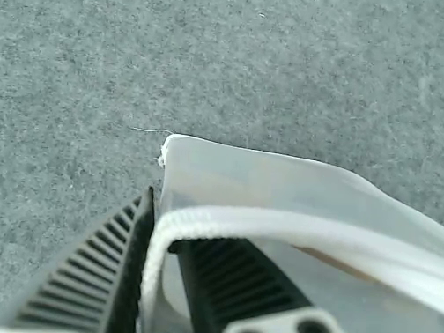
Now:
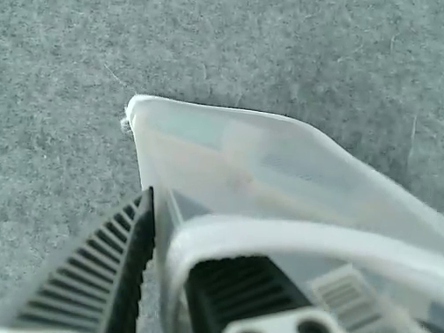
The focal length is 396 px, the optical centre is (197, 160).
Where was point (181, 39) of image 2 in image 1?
[231, 107]
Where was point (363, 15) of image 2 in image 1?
[402, 130]
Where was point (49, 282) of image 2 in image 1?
on the gripper
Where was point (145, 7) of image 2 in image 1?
[204, 69]
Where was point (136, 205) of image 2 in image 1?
on the gripper
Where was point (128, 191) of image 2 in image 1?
hidden
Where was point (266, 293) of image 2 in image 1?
on the gripper
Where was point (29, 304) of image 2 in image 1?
on the gripper
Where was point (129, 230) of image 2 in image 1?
on the gripper
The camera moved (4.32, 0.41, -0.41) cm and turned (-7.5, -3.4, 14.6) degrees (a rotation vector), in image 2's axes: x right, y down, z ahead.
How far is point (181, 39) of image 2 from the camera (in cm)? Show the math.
Same point in image 1: (231, 107)
Lens distortion: small
Without the rotation = (231, 107) rotated by (7.5, 3.4, -14.6) degrees = (234, 43)
Parallax in x = 234 − 181 = 53 px
Pixels from centre = 234 − 197 = 37 px
Depth = (focal length × move right − pixels from centre × move ahead) / parallax = (396 × 4.32 − 37 × (-0.41)) / 53 = (1710.72 − (-15.17)) / 53 = 1725.89 / 53 = 32.6 cm
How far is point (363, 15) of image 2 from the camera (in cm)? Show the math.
Same point in image 1: (402, 130)
Lens distortion: small
Without the rotation = (402, 130) rotated by (7.5, 3.4, -14.6) degrees = (417, 18)
Parallax in x = 417 − 363 = 54 px
Pixels from centre = 417 − 197 = 220 px
Depth = (focal length × move right − pixels from centre × move ahead) / parallax = (396 × 4.32 − 220 × (-0.41)) / 54 = (1710.72 − (-90.2)) / 54 = 1800.92 / 54 = 33.4 cm
